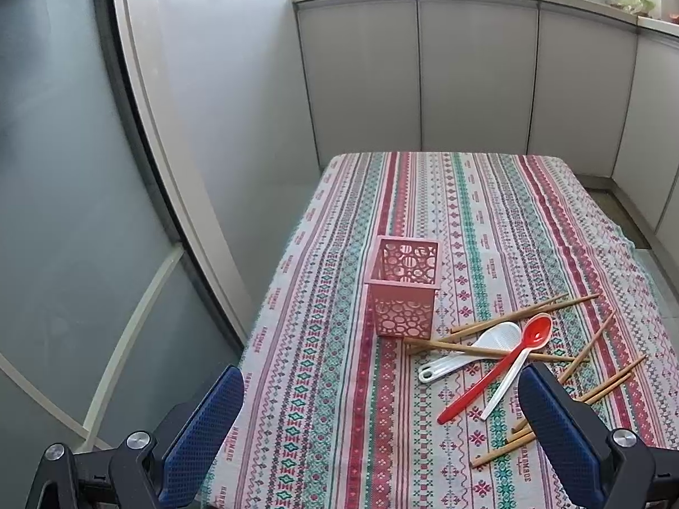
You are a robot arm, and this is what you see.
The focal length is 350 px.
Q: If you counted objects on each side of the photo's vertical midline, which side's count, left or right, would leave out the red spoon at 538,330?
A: Left.
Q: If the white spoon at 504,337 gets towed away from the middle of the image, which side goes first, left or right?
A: Right.
